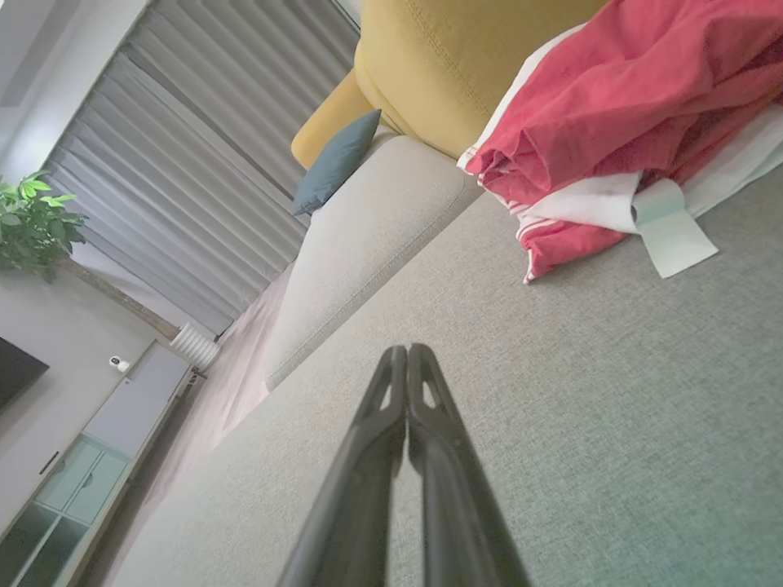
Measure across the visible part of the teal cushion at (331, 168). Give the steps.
Actual span ~ 58.4 cm
Edges: (297, 214), (376, 110)
Span in pixels = sqrt((376 - 297)**2 + (214 - 110)**2) = 131 px
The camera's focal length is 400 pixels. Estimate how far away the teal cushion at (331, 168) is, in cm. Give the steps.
Depth = focal length * actual span / span in pixels = 400 * 58.4 / 131 = 178.3 cm
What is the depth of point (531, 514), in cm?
16.9
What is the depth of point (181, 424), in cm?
277.3
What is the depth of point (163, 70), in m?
3.129
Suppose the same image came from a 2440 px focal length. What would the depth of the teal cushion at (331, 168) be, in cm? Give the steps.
Depth = focal length * actual span / span in pixels = 2440 * 58.4 / 131 = 1087.8 cm
